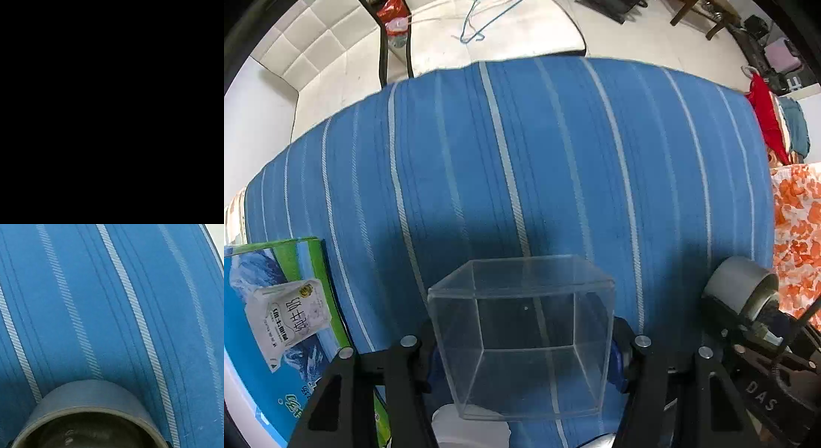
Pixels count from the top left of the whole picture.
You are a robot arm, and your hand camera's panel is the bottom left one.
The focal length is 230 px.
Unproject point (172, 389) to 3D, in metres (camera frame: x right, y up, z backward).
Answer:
(0.034, -0.028, -0.122)

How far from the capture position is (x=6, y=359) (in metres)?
0.111

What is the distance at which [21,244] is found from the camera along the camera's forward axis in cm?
11.7

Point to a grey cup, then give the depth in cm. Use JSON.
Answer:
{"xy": [91, 404], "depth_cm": 7.8}

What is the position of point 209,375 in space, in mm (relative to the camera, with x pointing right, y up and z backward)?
(58, -21, -124)

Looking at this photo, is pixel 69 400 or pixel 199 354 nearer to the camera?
pixel 69 400

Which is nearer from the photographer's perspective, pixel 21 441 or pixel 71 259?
pixel 21 441

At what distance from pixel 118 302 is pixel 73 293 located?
24 millimetres

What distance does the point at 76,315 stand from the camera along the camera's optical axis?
117 millimetres

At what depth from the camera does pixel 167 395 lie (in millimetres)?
122

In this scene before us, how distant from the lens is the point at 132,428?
8.7 centimetres

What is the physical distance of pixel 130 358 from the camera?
4.73 inches

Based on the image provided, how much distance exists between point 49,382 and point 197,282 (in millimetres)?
101

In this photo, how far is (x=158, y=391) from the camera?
12.1cm

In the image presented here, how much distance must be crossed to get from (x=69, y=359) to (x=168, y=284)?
0.068m

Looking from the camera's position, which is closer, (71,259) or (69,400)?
(69,400)

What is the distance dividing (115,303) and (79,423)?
0.066m

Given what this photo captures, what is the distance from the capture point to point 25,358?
113 millimetres
